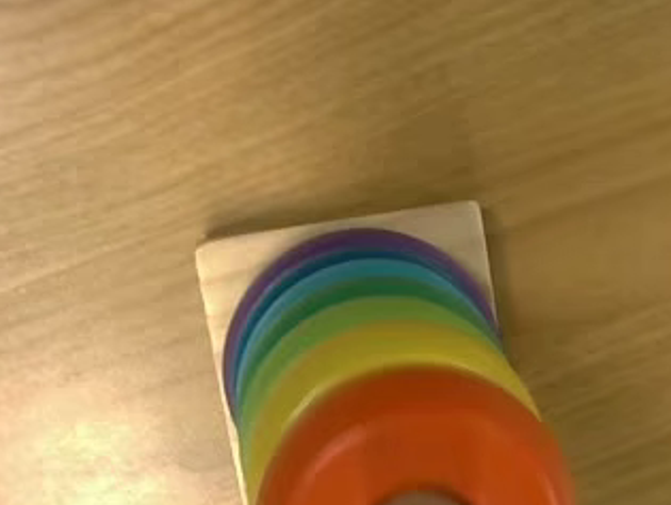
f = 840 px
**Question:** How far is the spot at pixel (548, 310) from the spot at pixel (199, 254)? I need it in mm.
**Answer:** That's roughly 112 mm.

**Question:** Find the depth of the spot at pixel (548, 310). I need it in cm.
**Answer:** Looks like 26.8 cm.

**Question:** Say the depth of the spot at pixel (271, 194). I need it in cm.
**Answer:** About 26.3 cm.

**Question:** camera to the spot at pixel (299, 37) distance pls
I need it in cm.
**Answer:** Its depth is about 26.1 cm.

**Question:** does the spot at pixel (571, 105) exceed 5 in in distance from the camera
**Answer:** Yes

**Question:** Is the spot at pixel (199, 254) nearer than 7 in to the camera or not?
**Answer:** No

